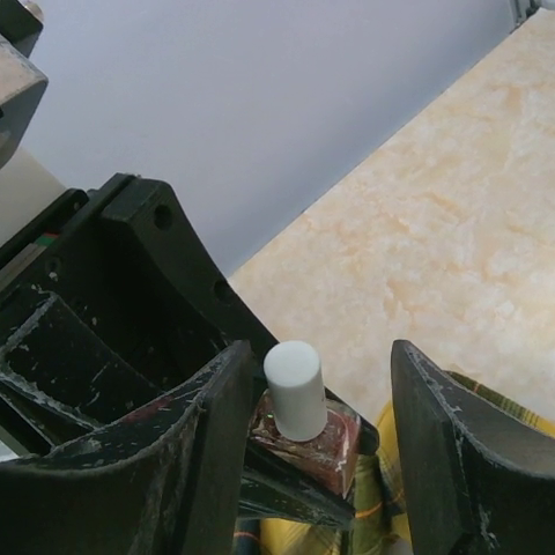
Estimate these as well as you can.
Any idea how wide the white cap is?

0.015 m

From where this photo was taken, how far away is the polish bottle?
Options: 0.085 m | 0.146 m | 0.253 m

0.146 m

